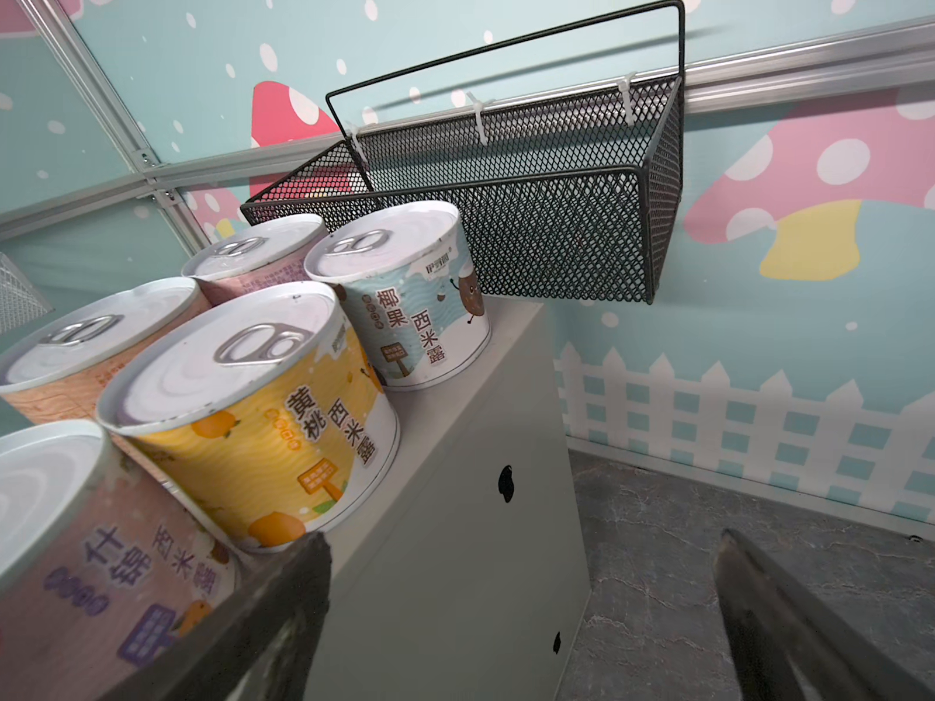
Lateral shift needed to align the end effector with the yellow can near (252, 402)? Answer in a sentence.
The arm's lateral step to align the jaws with the yellow can near (252, 402) is 7.8 cm to the left.
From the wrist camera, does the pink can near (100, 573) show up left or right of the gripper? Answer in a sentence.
In this image, the pink can near (100, 573) sits on the gripper's left.
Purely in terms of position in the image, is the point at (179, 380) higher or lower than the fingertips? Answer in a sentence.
In the image, the point at (179, 380) appears higher than the fingertips.
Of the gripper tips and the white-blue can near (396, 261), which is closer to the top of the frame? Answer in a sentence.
The white-blue can near (396, 261) is closer to the top edge than the gripper tips.
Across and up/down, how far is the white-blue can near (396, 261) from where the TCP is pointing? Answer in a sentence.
You point straight at the white-blue can near (396, 261) after moving 4.9 cm to the left and 4.0 cm up.
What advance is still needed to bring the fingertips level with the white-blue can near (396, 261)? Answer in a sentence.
In the pointing direction, the distance still to close between the jaws and the white-blue can near (396, 261) is 9.5 cm.
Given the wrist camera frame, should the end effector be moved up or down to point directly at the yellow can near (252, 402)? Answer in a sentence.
From the wrist cam's viewpoint, getting the tool on the yellow can near (252, 402) means going up.
